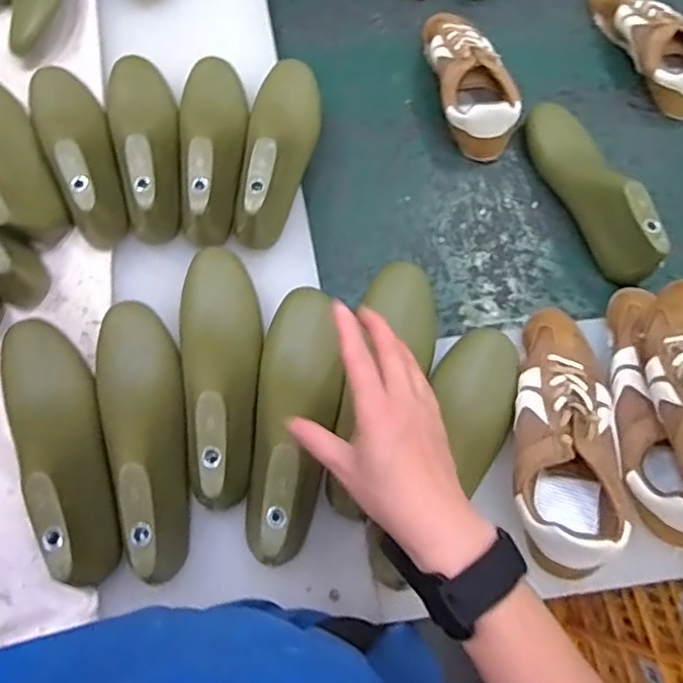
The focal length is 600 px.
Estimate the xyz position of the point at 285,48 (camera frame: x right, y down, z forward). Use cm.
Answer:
(-7.9, -42.4, 79.7)

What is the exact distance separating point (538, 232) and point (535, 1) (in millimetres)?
398

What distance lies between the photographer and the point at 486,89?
0.760 metres

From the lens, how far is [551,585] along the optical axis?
0.577 meters

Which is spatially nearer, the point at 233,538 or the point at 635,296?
the point at 233,538

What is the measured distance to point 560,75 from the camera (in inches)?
32.80

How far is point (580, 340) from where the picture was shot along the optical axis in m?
0.639

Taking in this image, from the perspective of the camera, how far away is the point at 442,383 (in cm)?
61.0

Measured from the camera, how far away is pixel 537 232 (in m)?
0.756

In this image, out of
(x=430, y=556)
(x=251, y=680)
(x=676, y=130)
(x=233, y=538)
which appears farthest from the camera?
(x=676, y=130)

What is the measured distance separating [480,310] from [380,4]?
492 mm

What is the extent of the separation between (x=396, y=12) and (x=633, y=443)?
64.9cm

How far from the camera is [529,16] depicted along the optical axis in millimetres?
862

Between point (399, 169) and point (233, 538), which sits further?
point (399, 169)

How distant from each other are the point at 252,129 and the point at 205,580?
1.520 feet

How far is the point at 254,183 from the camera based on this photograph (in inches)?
23.07

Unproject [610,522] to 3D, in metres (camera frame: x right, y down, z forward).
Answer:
(0.220, 0.144, 0.564)

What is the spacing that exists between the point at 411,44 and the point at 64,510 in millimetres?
736

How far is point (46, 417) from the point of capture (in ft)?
1.721

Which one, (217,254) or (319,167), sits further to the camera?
(319,167)

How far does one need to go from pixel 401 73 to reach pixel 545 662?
70.4 centimetres

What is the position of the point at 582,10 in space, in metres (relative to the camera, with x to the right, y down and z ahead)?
(0.356, -0.497, 0.871)

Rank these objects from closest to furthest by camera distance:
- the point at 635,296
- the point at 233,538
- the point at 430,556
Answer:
the point at 430,556 < the point at 233,538 < the point at 635,296
